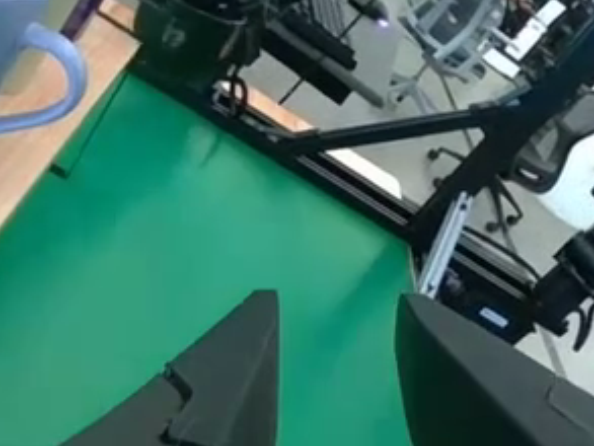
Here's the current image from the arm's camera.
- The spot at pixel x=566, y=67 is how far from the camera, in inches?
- 30.2 in
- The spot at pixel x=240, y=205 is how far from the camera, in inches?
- 28.7 in
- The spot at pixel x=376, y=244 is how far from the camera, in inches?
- 33.4 in
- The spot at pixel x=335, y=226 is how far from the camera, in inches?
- 32.3 in
